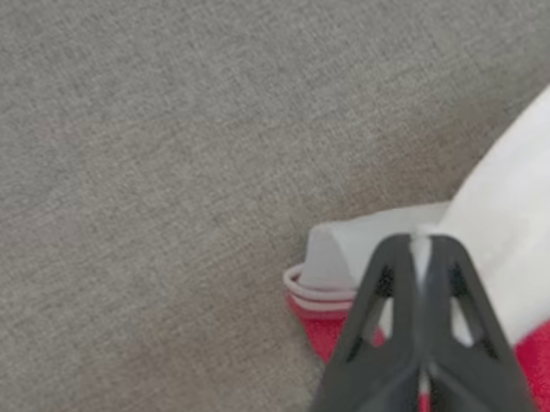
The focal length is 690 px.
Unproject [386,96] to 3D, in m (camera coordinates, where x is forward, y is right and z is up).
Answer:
(0.212, 0.034, 0.034)

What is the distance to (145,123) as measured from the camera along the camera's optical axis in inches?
8.63

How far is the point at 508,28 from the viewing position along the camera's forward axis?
0.693 feet

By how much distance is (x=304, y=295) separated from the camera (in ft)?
0.636

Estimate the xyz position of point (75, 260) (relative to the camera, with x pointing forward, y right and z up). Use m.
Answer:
(0.215, -0.055, -0.015)

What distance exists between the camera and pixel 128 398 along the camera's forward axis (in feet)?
0.684

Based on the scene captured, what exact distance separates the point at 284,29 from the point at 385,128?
45 millimetres

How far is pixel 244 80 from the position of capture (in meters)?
0.218

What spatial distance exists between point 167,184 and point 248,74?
1.61 inches

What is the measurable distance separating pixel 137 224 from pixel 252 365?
53mm

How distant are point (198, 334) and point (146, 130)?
0.063 m

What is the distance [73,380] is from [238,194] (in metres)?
0.068

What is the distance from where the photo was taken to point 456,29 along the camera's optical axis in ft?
0.699

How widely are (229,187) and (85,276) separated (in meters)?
0.047

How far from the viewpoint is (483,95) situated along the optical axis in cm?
20.9

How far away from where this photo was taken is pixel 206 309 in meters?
0.209

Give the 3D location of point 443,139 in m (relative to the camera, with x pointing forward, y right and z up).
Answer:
(0.208, 0.051, 0.020)

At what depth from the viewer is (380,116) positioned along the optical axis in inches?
8.31
